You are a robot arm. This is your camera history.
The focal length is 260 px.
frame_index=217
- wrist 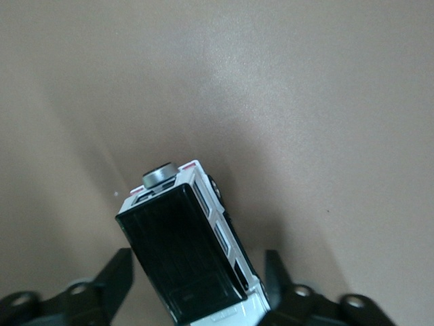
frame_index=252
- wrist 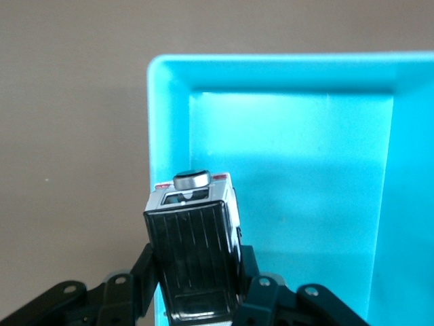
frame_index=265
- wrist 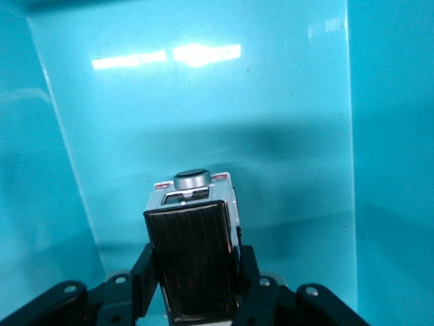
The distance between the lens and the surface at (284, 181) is 211 mm.
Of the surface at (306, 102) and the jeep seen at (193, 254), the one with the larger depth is the surface at (306, 102).
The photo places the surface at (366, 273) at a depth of 217 mm.
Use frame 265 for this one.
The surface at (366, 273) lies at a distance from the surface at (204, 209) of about 167 mm.
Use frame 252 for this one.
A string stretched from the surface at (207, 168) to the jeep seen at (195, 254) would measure 172 mm.
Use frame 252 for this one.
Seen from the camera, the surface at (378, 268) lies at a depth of 300 mm.
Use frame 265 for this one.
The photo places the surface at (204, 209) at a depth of 138 mm.
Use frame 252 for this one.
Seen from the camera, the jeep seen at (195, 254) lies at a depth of 143 mm.
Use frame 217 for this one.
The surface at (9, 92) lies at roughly 179 mm from the camera.
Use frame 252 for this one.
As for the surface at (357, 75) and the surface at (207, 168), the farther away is the surface at (207, 168).
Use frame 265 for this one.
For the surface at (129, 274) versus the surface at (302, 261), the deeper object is the surface at (302, 261).
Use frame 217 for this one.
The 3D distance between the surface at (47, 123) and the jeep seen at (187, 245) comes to 135 mm.
